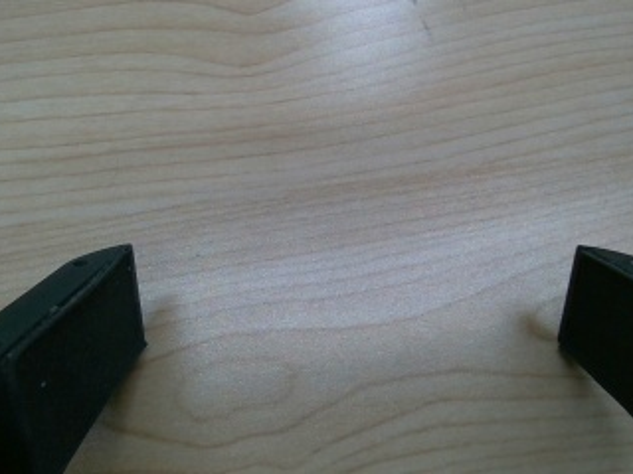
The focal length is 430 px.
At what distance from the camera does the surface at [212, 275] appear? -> 4.1 in.
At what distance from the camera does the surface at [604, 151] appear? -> 4.7 in.
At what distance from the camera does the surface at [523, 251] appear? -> 4.2 in.
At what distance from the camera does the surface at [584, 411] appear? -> 3.6 in.
